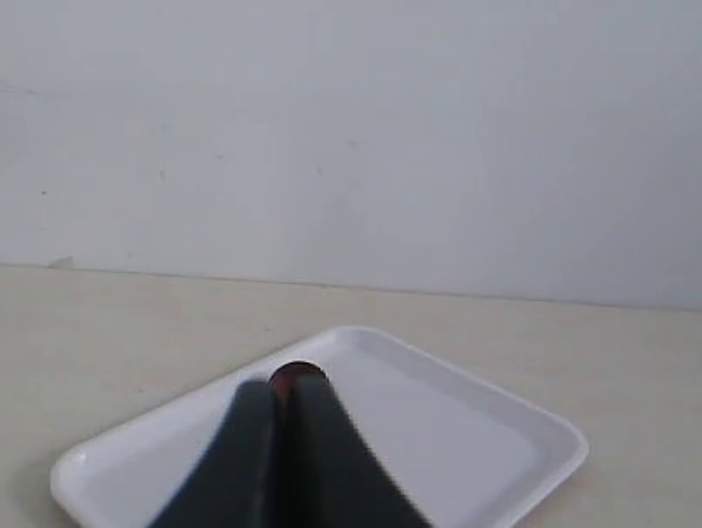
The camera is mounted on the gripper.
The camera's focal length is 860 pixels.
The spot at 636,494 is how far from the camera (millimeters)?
492 millimeters

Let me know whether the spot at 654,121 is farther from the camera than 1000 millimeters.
no

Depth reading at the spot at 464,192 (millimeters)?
666 millimeters

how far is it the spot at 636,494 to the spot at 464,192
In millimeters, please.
259 millimeters

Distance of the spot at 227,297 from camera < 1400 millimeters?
yes

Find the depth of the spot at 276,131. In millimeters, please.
645 millimeters

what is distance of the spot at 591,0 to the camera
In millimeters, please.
602 millimeters

